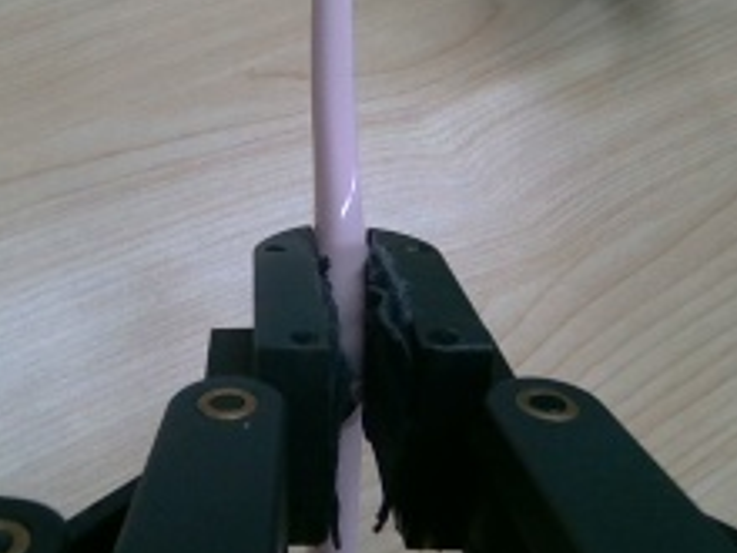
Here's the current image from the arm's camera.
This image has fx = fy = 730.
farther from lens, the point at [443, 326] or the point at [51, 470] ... The point at [51, 470].
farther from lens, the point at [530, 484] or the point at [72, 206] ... The point at [72, 206].
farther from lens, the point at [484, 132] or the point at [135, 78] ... The point at [484, 132].
